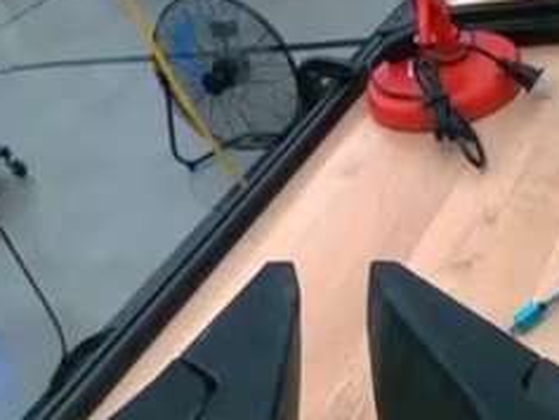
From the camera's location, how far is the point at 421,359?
8.2 cm

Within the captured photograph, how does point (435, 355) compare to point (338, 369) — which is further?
point (338, 369)

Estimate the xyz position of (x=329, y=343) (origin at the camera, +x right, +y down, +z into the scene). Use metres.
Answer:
(0.032, 0.088, 0.517)

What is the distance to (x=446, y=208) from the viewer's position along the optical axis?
1.941 ft

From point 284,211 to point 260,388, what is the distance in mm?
594

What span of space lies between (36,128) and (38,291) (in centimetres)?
147.9

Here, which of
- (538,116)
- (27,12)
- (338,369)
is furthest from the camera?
(27,12)

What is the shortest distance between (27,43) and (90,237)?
2758 millimetres

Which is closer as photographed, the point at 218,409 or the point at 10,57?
the point at 218,409

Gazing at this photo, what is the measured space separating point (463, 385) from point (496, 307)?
1.439ft

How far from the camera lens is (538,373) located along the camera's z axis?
7.3 cm

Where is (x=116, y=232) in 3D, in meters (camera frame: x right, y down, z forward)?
(-0.538, 0.071, 2.513)

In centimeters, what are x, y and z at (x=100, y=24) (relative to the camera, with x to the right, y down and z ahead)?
(-110.8, -114.2, 460.7)

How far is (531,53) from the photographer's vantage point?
741 millimetres

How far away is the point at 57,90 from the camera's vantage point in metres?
3.906

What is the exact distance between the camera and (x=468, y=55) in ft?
2.326

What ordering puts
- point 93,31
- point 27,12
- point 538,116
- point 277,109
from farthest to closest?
1. point 27,12
2. point 93,31
3. point 277,109
4. point 538,116

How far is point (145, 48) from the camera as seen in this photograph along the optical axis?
3.947m

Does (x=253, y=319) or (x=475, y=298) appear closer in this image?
(x=253, y=319)

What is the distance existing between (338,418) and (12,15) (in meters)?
5.436

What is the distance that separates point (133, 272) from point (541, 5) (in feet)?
5.583

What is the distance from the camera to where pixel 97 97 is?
11.845 feet

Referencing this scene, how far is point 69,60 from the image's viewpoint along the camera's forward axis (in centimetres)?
425.5
